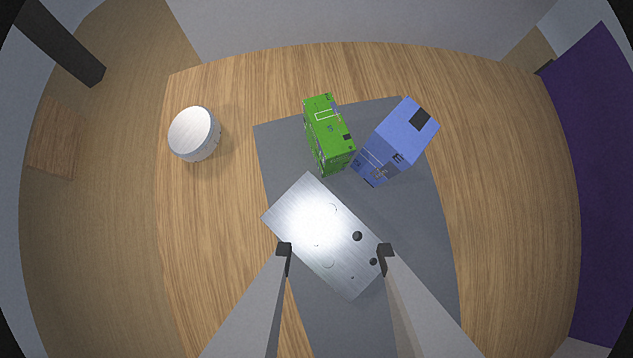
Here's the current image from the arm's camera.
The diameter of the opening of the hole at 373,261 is 1.1 centimetres.
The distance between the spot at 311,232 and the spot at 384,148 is 13.5 centimetres.
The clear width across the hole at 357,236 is 1.3 centimetres.
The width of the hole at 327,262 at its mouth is 1.6 centimetres.
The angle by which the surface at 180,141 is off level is 0°.
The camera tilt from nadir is 11°.
